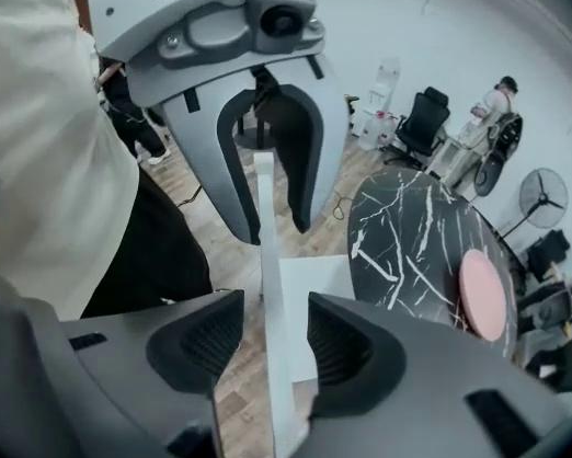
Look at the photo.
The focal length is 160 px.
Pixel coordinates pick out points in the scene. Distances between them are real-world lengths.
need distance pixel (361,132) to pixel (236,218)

2686 mm

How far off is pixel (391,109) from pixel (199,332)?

2869 mm

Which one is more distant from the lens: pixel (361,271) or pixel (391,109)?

pixel (391,109)

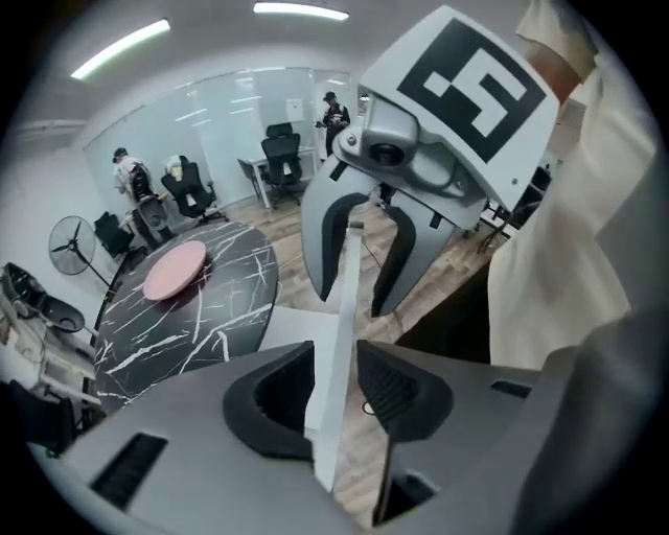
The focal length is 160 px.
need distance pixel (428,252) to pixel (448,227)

26 mm

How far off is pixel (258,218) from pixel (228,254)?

1845 mm

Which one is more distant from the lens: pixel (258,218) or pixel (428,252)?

pixel (258,218)

